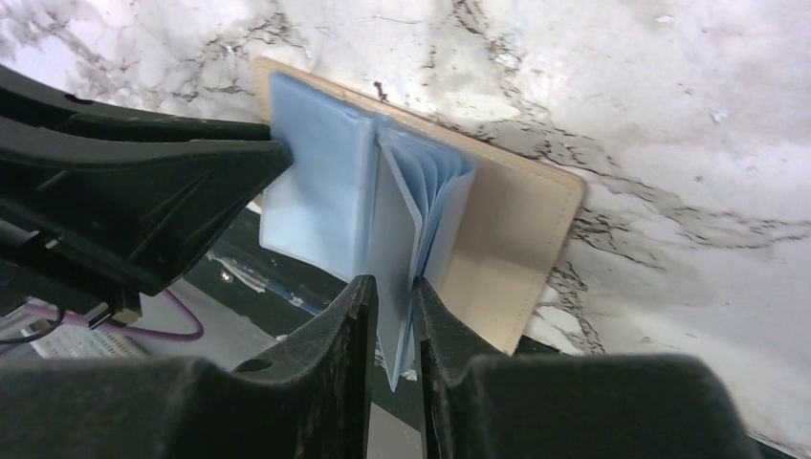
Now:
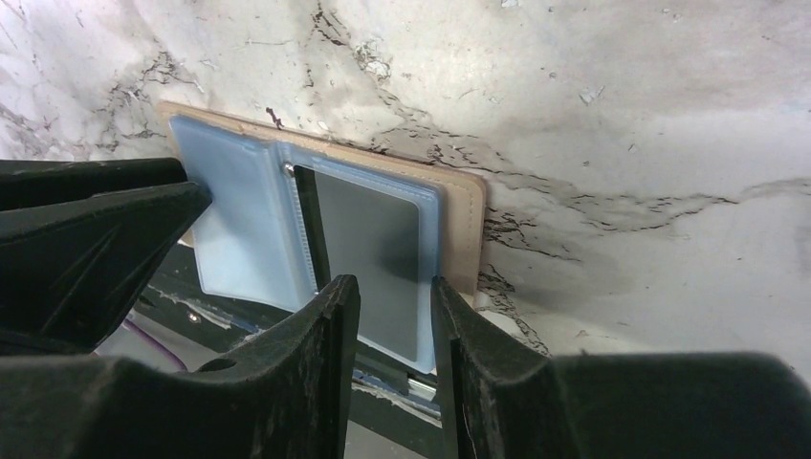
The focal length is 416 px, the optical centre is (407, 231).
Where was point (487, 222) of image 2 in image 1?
[577, 221]
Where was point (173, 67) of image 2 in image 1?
[285, 29]
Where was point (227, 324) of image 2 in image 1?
[261, 288]
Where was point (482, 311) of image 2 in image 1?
[546, 306]
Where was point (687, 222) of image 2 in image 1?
[787, 246]
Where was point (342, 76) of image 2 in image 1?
[467, 63]
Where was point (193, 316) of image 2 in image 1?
[226, 276]
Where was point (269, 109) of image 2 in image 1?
[377, 83]
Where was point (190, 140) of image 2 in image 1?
[287, 98]
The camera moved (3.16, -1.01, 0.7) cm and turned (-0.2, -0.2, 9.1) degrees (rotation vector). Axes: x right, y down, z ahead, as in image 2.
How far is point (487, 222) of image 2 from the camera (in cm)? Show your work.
Same point in image 1: (577, 221)
Lens distortion: small
With the camera's turn undone = (577, 221) rotated by (0.2, 0.2, -9.1) degrees = (575, 193)
Disparity in x = 575 - 487 = 88 px
Pixels from centre = 575 - 407 = 168 px
Depth = (focal length * move right - pixels from centre * move ahead) / disparity = (416 * 3.16 - 168 * 0.7) / 88 = (1314.56 - 117.6) / 88 = 1196.96 / 88 = 13.6 cm
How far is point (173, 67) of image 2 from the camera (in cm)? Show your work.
Same point in image 1: (285, 29)
Lens distortion: small
With the camera's turn undone = (285, 29) rotated by (0.2, 0.2, -9.1) degrees = (256, 49)
Disparity in x = 256 - 173 = 83 px
Pixels from centre = 256 - 407 = -151 px
Depth = (focal length * move right - pixels from centre * move ahead) / disparity = (416 * 3.16 - (-151) * 0.7) / 83 = (1314.56 - (-105.7)) / 83 = 1420.26 / 83 = 17.1 cm
